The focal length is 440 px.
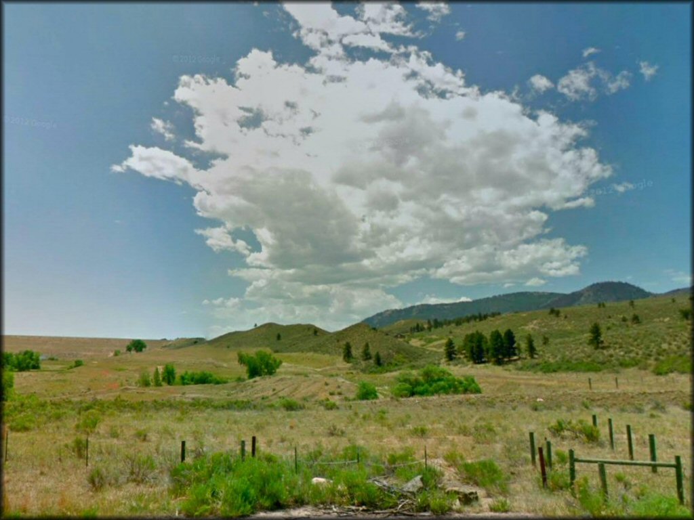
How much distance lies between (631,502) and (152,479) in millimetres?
12539

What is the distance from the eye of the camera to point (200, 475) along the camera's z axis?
12.3 metres

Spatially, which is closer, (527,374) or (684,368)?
(684,368)

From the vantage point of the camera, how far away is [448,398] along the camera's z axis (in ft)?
138

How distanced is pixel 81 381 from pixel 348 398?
50.3 metres

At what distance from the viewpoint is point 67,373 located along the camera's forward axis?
78.9 m

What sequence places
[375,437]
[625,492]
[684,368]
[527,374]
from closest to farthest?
[625,492], [375,437], [684,368], [527,374]

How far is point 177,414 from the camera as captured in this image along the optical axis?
103 ft

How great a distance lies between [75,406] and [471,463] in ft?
114

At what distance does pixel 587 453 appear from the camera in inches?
640

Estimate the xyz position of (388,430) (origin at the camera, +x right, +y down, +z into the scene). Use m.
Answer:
(2.11, 8.65, 22.22)

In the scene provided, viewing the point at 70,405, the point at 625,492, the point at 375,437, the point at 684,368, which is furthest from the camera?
the point at 684,368

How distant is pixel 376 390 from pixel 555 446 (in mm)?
34361

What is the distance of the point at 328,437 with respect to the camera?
2064 cm

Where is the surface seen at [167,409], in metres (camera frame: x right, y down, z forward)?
(-14.72, 12.22, 35.94)

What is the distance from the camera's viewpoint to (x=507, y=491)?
11688 mm

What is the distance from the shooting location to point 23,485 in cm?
1204

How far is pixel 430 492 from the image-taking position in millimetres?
11336

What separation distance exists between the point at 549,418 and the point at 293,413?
56.6 feet

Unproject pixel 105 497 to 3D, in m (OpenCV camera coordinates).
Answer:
(-5.95, 5.86, 10.81)

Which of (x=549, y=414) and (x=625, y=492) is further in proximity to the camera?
(x=549, y=414)

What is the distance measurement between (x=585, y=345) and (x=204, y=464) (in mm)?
77034

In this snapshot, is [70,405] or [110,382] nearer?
[70,405]
